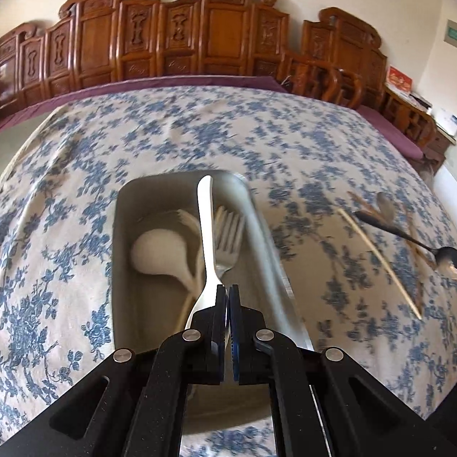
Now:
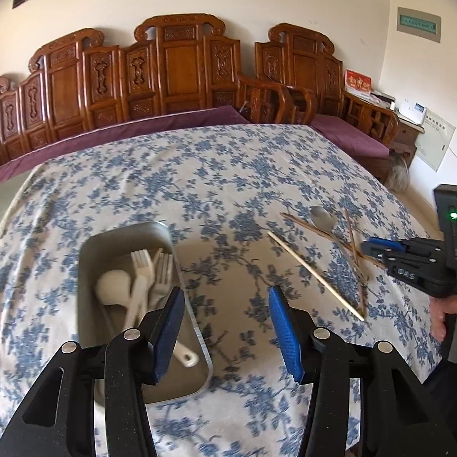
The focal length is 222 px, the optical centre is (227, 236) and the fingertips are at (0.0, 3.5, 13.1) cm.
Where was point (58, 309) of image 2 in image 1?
[73, 274]
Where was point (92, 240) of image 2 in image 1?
[133, 184]
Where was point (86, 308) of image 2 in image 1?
[119, 275]
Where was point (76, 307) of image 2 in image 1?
[101, 273]
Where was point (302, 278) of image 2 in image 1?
[373, 266]
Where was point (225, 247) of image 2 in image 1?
[297, 217]
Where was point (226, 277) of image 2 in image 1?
[301, 253]
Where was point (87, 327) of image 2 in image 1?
[119, 301]
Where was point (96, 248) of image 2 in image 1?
[136, 195]
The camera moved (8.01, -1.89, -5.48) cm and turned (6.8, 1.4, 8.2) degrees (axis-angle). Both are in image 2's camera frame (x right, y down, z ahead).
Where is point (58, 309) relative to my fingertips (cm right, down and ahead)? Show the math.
In image 1: (73, 274)
Lens distortion: too large to triangulate
Depth by eye ≈ 22.9 cm
Right of the camera ≈ -23.3 cm
Down from the camera ≈ 10.2 cm
From the fingertips = (right, down, depth) − fingertips = (-23.3, 10.2, 22.9) − (0.0, 3.5, 13.1) = (-23.3, 6.7, 9.8) cm
Is that point where the fingertips would close? no
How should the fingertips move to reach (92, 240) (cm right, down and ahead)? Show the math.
In image 1: (133, 184)
Lens distortion: too large to triangulate
Depth by eye ≈ 25.1 cm
Right of the camera ≈ -17.6 cm
Down from the camera ≈ 0.5 cm
From the fingertips = (right, down, depth) − fingertips = (-17.6, 0.5, 25.1) − (0.0, 3.5, 13.1) = (-17.6, -3.0, 12.0) cm
Is that point where the fingertips would close? no
